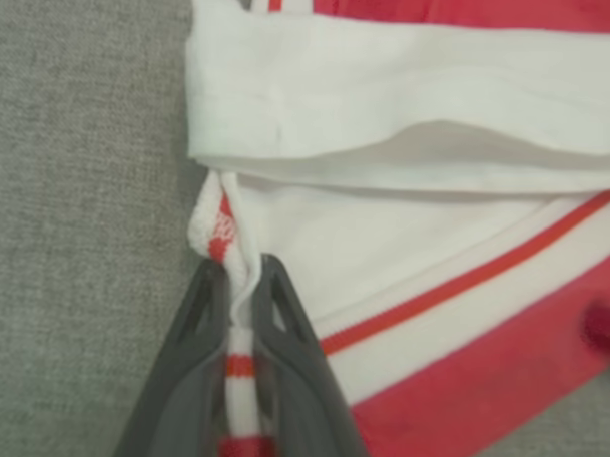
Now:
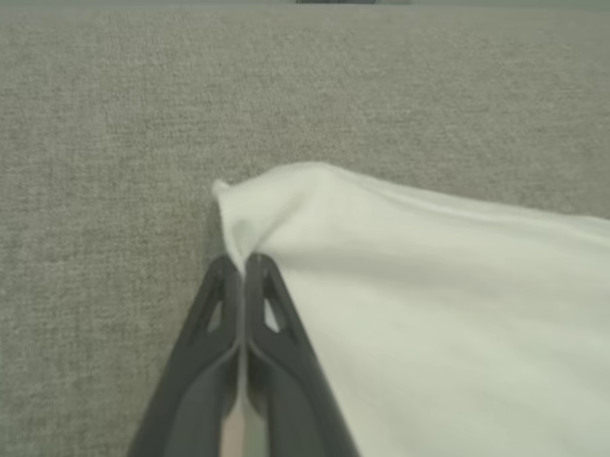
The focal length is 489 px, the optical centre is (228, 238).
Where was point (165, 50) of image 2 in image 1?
out of view
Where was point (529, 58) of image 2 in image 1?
out of view
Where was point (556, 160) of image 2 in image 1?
out of view
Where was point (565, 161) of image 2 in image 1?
out of view
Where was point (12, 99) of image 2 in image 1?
out of view
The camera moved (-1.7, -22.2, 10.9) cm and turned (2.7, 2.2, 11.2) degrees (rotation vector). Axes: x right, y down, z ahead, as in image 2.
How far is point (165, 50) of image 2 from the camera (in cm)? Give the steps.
Same point in image 1: out of view, so can't triangulate
Estimated depth ≈ 18.1 cm
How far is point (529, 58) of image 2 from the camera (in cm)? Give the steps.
Same point in image 1: out of view, so can't triangulate
Estimated depth ≈ 20.1 cm
